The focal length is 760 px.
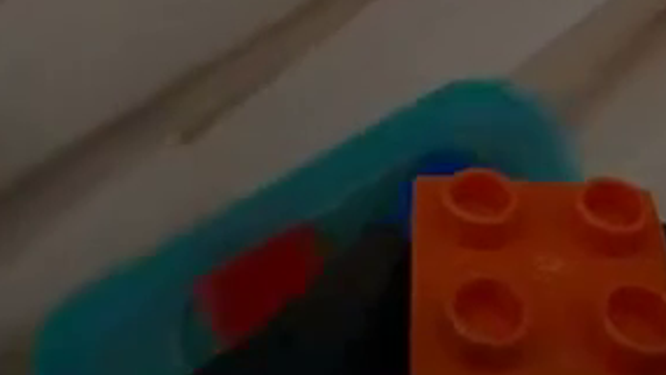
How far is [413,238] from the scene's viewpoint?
0.088m

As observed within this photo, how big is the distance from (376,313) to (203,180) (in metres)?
0.170

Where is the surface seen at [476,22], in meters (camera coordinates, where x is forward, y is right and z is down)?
(0.233, 0.046, -0.053)

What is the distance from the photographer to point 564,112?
23.1 cm

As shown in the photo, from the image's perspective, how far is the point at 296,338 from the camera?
0.071 meters

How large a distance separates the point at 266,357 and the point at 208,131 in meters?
0.179

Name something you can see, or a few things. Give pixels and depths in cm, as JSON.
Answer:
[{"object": "orange brick", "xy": [553, 313], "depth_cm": 8.0}]

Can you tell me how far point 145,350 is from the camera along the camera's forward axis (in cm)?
20.7

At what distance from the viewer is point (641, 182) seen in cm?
22.8

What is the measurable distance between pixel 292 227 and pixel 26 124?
3.83 inches

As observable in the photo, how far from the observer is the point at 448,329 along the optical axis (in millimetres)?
77

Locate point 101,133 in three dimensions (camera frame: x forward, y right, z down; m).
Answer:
(0.244, -0.069, -0.017)

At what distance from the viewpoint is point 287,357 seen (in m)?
0.067

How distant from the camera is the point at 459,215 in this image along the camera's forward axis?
0.284 ft

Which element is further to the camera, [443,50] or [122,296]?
[443,50]

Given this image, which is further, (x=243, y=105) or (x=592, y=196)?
(x=243, y=105)

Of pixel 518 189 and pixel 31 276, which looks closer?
pixel 518 189

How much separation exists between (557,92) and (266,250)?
102 mm
